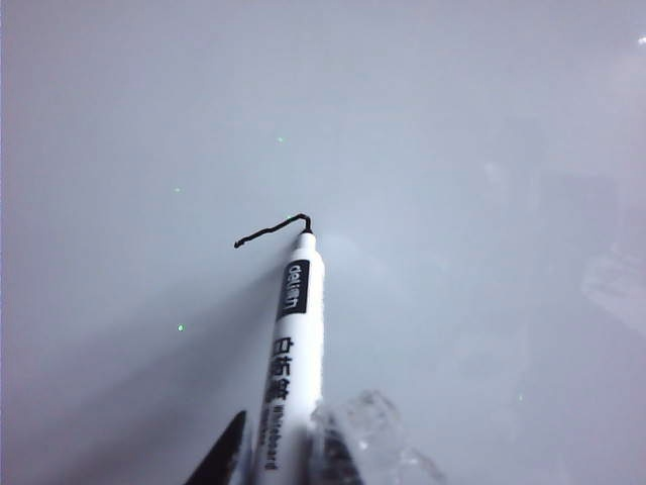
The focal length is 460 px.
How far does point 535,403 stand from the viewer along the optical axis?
0.172 metres

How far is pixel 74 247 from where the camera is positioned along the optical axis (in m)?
0.205

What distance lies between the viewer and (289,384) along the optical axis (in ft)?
0.360

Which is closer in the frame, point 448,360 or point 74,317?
point 448,360

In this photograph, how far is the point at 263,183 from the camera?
0.187 metres

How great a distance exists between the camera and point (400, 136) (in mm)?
171

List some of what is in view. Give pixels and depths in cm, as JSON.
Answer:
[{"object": "marker pen", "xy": [293, 344], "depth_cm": 12.1}]

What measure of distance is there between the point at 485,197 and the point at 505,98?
0.115 feet

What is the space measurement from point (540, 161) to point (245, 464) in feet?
0.449

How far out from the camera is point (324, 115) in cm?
17.7

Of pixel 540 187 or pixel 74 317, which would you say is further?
pixel 74 317

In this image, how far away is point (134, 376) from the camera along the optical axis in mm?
210

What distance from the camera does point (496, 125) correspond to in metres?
0.163

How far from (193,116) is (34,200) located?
0.271 ft

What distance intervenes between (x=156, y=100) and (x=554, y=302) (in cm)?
17.3

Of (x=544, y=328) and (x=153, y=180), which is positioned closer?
(x=544, y=328)

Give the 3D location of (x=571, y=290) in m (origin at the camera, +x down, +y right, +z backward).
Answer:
(0.018, 0.086, -0.164)

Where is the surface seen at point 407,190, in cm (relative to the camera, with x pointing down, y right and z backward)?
(-1.9, 3.0, -17.3)
